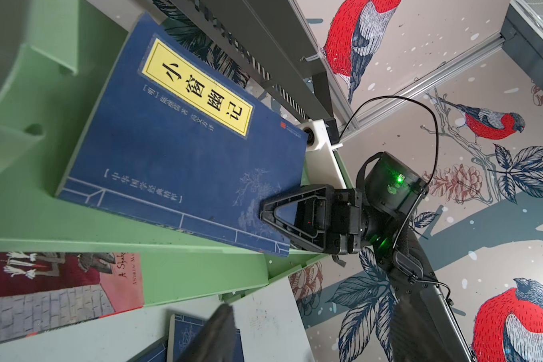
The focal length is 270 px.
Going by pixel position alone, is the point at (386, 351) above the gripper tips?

No.

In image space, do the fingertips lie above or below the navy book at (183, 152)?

In the frame, the fingertips are below the navy book at (183, 152).

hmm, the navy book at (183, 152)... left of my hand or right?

Going by the photo, left.

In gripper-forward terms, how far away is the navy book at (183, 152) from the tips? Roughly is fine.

Close to 5 in.

